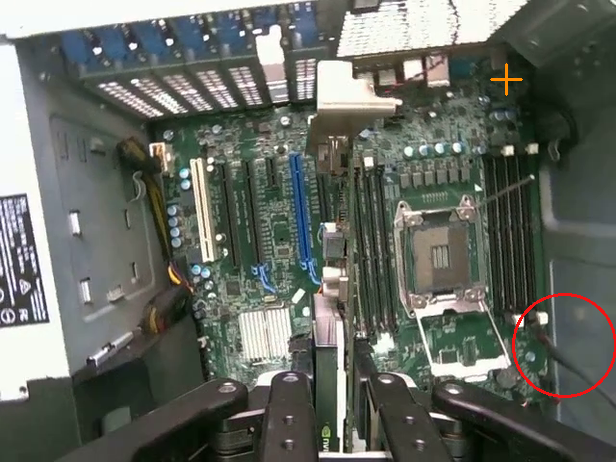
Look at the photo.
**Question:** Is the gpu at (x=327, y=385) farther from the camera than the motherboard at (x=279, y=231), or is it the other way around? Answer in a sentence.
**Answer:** The motherboard is the more distant one.

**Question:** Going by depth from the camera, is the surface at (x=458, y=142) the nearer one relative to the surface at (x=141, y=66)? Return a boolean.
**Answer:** false

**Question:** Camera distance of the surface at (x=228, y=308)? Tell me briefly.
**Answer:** Depth: 33.0cm.

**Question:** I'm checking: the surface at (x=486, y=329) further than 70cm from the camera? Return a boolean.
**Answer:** false

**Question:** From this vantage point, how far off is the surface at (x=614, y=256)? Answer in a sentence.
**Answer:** The camera is 25.6cm from the surface at (x=614, y=256).

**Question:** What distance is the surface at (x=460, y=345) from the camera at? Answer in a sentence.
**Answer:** It's roughly 33.5cm from the lens.

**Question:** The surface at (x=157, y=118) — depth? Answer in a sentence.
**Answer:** I'd say 31.3cm.

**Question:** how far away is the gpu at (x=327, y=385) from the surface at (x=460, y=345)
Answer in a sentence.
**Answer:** It's about 24.8cm.

